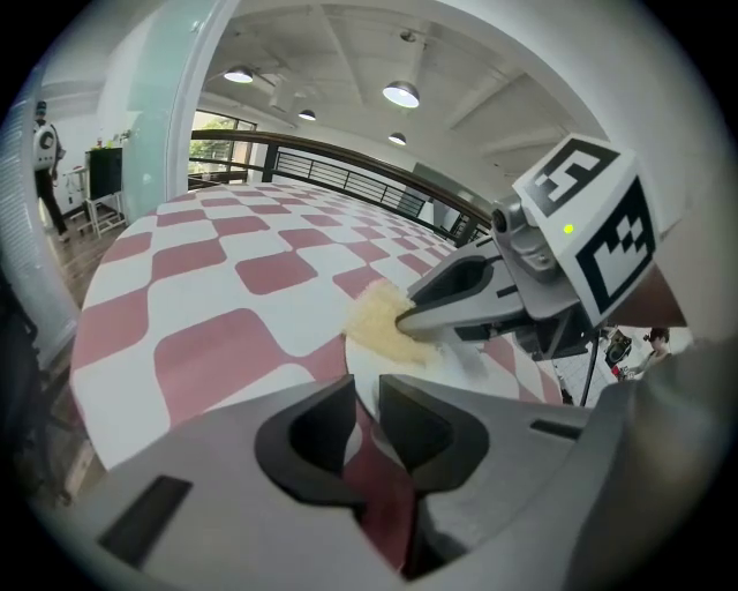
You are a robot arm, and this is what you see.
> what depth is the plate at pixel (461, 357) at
around 17.5 centimeters
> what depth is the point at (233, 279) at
around 14.8 centimeters
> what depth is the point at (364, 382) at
around 12.9 centimeters
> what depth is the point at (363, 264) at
around 26.6 centimeters
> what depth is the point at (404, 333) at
around 15.5 centimeters
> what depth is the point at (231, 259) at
around 16.8 centimeters
